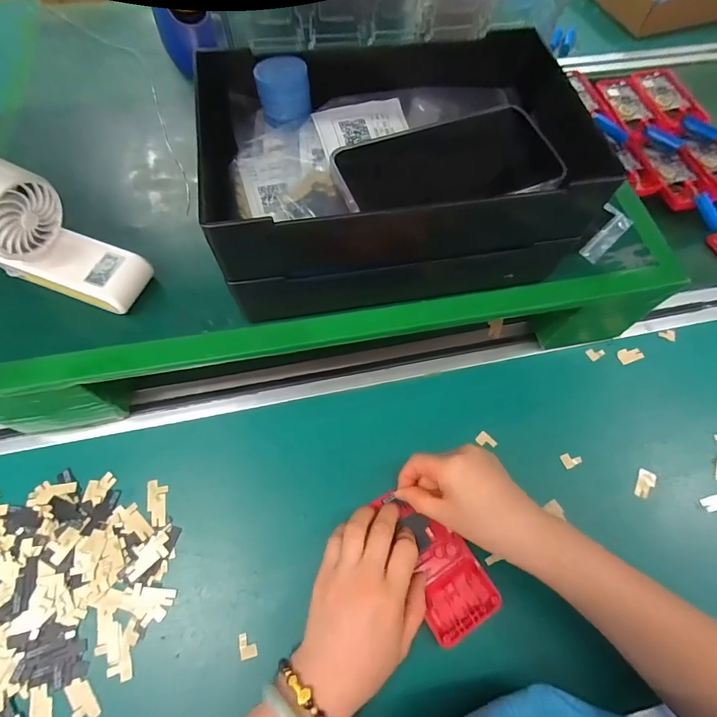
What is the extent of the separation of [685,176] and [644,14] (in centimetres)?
34.5

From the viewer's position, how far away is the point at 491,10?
0.299 m

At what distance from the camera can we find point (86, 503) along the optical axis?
1.180 feet

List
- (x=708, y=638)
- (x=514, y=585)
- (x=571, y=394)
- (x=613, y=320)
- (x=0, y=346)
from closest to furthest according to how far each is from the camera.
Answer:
1. (x=708, y=638)
2. (x=0, y=346)
3. (x=514, y=585)
4. (x=613, y=320)
5. (x=571, y=394)

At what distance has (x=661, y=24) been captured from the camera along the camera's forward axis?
67.3cm

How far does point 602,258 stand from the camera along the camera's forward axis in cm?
36.1

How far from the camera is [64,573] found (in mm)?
335

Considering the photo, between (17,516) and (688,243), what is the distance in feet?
2.621

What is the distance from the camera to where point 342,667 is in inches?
11.02

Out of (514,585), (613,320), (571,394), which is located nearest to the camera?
(514,585)

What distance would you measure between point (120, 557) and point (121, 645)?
6.3 cm

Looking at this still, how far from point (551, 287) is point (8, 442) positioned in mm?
524

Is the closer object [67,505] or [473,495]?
[473,495]

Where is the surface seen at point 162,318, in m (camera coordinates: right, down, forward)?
(-0.155, -0.031, 0.324)

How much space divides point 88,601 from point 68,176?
402 millimetres

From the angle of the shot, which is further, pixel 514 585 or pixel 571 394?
pixel 571 394

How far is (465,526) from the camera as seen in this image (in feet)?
1.032

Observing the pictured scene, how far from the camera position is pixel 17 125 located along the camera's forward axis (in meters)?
0.403

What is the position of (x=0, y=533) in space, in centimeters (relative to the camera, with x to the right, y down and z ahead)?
(-30.3, 14.8, 34.7)

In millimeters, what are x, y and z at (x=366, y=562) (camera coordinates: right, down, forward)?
(6, 154, 309)

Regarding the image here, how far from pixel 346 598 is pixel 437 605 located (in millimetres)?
91

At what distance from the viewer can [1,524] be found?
1.148 ft
